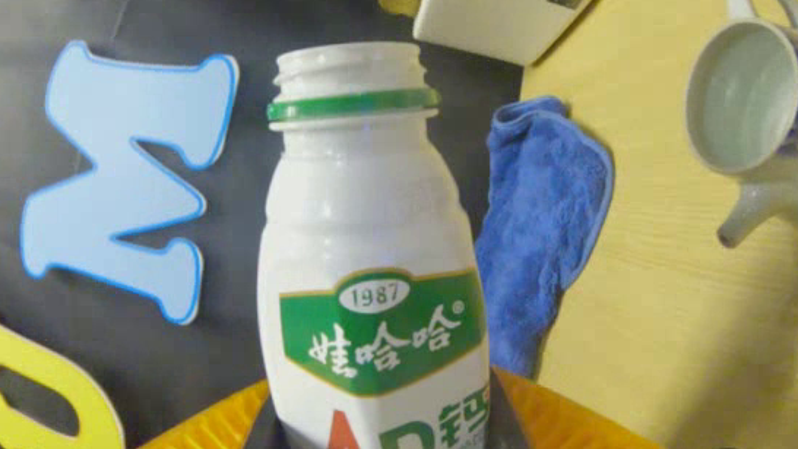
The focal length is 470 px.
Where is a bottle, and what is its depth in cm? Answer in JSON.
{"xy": [369, 291], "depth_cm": 9.2}
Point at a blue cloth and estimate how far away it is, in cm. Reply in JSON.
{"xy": [551, 163], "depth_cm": 42.2}
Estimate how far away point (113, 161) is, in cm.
58.4
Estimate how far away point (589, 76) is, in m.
0.419
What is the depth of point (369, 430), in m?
0.094
